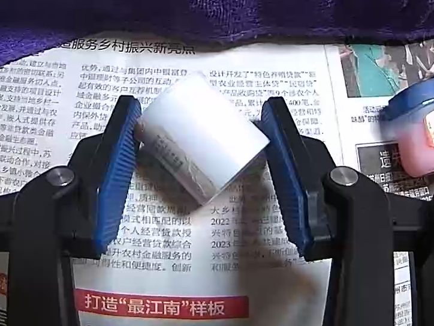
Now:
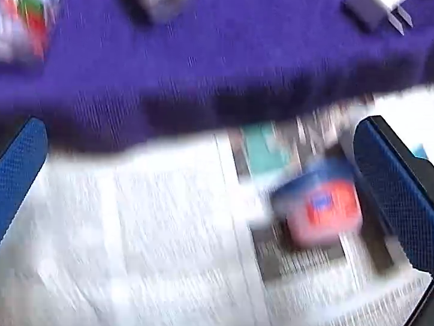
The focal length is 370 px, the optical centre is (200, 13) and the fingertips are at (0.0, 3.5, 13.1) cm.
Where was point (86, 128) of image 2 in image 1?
[192, 4]
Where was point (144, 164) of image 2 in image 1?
[244, 63]
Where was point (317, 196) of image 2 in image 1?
out of view
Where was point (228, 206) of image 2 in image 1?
[336, 119]
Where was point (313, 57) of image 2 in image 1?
out of view
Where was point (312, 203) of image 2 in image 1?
[429, 121]
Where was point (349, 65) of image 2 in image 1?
out of view
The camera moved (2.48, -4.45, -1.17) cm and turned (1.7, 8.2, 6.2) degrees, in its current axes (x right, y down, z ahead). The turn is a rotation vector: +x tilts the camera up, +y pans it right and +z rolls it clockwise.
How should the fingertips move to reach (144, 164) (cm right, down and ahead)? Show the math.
In image 1: (244, 63)
Lens distortion: too large to triangulate
Estimated depth ≈ 15.5 cm
Right of the camera ≈ -2.5 cm
Down from the camera ≈ 6.8 cm
From the fingertips = (right, down, depth) − fingertips = (-2.5, 6.8, 15.5) − (0.0, 3.5, 13.1) = (-2.5, 3.3, 2.4) cm
Between the fingers? no
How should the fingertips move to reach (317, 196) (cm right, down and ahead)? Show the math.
In image 1: out of view, so can't triangulate
Estimated depth ≈ 13.6 cm
Right of the camera ≈ 4.9 cm
Down from the camera ≈ 7.7 cm
From the fingertips = (right, down, depth) − fingertips = (4.9, 7.7, 13.6) − (0.0, 3.5, 13.1) = (4.9, 4.2, 0.5) cm
Between the fingers? no
